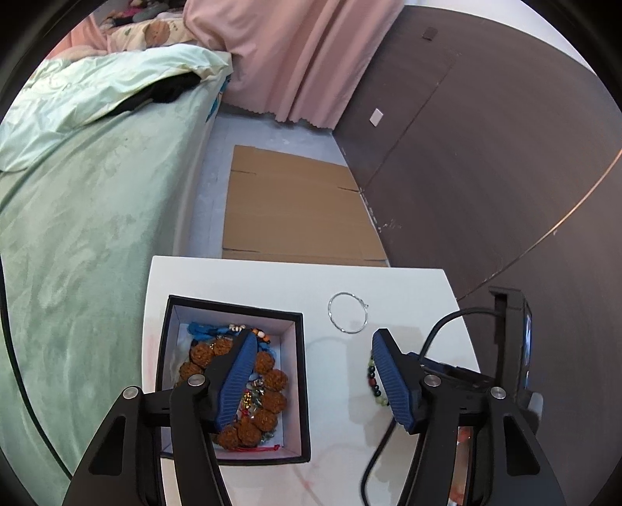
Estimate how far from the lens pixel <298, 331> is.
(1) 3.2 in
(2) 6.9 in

(2)

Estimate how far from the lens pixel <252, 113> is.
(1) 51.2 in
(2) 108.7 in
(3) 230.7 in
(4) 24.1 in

(1)

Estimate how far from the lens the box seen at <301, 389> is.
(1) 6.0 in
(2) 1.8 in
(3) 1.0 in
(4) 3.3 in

(1)

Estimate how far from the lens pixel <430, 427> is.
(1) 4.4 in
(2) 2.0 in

(2)

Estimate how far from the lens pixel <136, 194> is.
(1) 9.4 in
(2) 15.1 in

(1)

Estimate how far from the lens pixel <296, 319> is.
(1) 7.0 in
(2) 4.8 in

(1)

